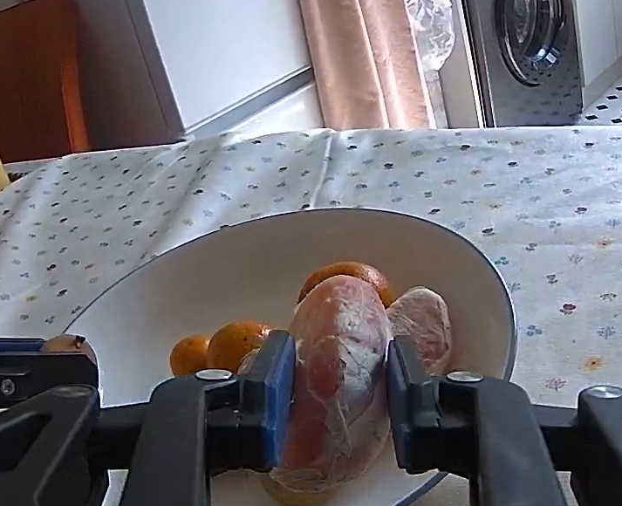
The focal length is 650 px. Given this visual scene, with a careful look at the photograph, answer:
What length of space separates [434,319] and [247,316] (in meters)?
0.11

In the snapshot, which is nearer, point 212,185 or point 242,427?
point 242,427

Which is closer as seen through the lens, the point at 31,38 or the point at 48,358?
the point at 48,358

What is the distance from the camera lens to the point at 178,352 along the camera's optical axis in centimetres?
28.9

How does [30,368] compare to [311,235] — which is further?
[311,235]

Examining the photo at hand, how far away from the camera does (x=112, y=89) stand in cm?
118.1

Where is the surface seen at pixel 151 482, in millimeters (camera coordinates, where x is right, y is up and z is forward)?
(-18, -26, 69)

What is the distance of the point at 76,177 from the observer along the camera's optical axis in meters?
0.61

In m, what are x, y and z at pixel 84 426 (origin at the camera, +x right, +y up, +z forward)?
(-0.032, -0.025, 0.085)

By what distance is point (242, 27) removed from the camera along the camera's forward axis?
115.2cm

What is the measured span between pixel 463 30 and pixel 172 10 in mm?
840

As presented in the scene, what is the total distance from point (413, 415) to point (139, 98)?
1.14 metres

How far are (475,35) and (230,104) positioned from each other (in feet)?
2.56

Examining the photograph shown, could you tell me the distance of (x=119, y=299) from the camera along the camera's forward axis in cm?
32.4

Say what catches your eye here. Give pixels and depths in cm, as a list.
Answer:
- peeled pomelo segment [336, 383]: 12.8 cm

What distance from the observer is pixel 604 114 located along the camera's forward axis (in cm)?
207.4

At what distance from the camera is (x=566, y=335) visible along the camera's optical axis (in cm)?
27.1

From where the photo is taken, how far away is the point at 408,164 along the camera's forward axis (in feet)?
1.50
